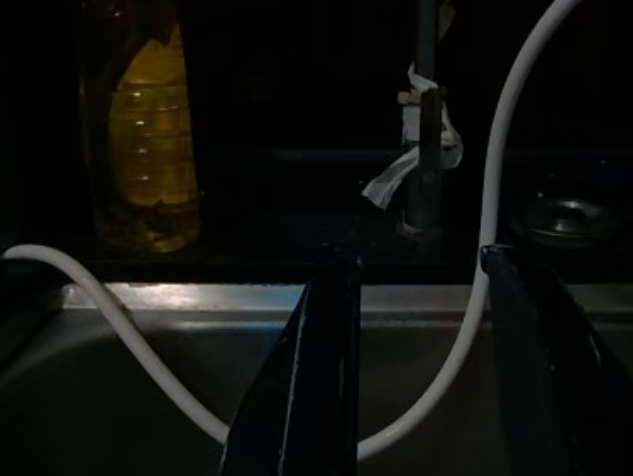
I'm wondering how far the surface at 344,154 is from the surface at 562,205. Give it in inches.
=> 6.9 inches
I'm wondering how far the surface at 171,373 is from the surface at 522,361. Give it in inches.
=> 16.1 inches
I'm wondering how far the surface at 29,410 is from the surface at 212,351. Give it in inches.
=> 4.5 inches
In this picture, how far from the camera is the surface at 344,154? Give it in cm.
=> 54.4 centimetres
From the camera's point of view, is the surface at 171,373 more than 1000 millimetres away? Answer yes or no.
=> No
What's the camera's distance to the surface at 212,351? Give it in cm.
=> 48.3 centimetres
